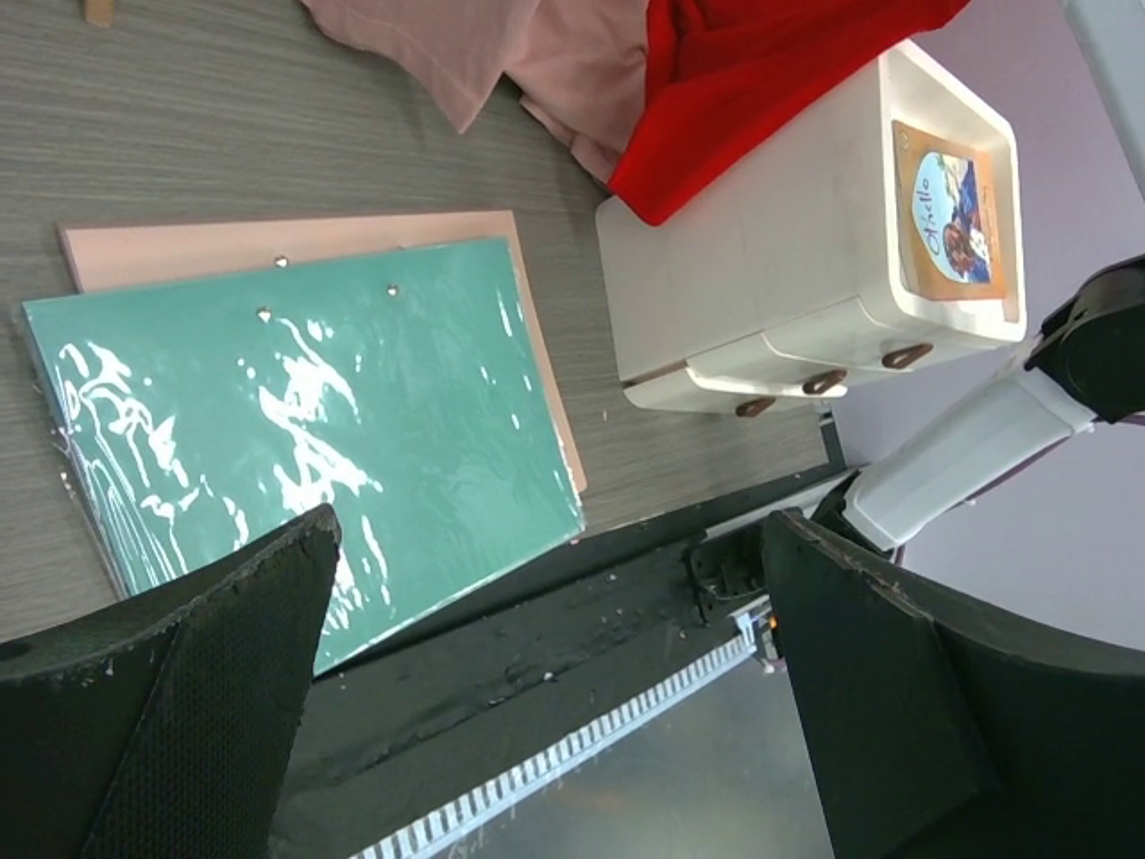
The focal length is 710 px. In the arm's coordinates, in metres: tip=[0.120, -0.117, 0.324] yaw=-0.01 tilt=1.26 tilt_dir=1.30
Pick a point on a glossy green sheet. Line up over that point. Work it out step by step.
Glossy green sheet: pixel (371, 385)
Spot straight below the gripper: (199, 591)
Offset right in the picture ~ 0.079 m
Offset up in the picture ~ 0.132 m
Picture right, in the arm's axes = (cos(yaw), sin(yaw)) = (cos(-0.01), sin(-0.01)) = (1.000, -0.010)
Picture up, in the arm's axes = (-sin(yaw), cos(yaw)) = (0.010, 1.000)
Move = offset right * picture right + offset up * picture up = 0.079 * (1.000, -0.010) + 0.132 * (0.010, 1.000) = (0.080, 0.131) m
New position = tip + move = (0.120, -0.117) + (0.080, 0.131) = (0.200, 0.014) m
Distance to move = sqrt(0.080**2 + 0.131**2) = 0.153 m
Lined up to begin with (within 0.02 m)? 0.153 >= 0.02, so no
